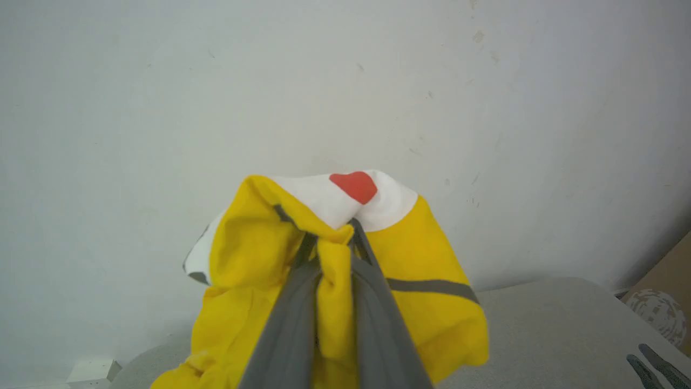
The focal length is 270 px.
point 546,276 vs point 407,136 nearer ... Point 407,136
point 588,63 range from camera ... 401 millimeters
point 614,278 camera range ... 757 millimeters
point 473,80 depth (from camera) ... 397 millimeters
